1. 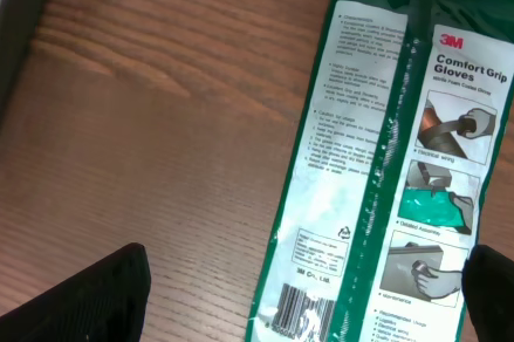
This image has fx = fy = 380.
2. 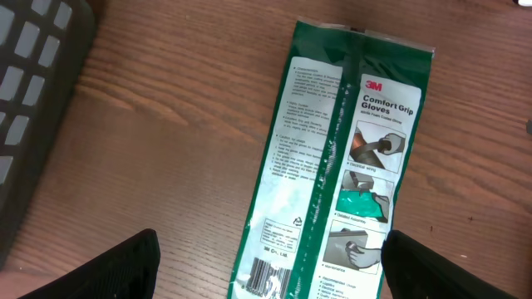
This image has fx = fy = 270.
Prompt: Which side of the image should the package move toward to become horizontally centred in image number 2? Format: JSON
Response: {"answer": "left"}

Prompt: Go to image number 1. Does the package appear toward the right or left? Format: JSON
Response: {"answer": "right"}

